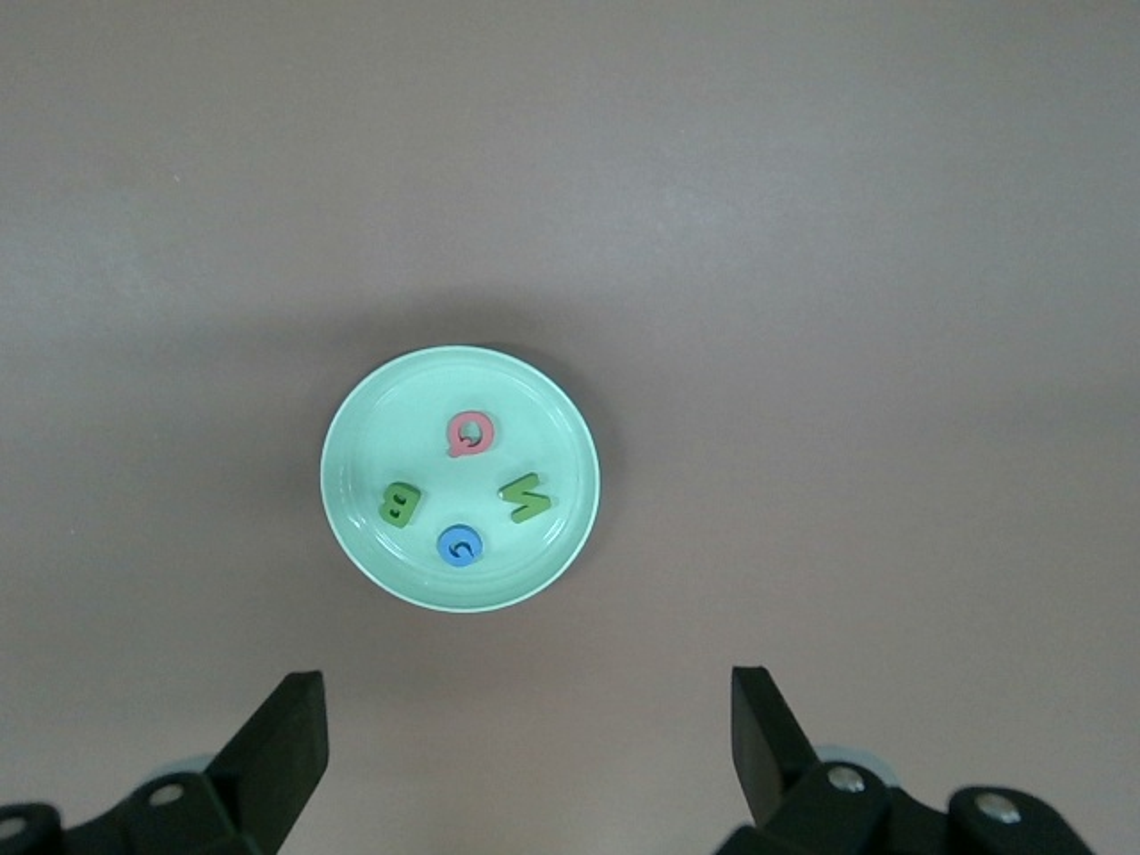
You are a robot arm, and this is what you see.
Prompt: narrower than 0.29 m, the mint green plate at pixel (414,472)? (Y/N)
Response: Y

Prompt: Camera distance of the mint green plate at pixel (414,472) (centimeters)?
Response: 51.0

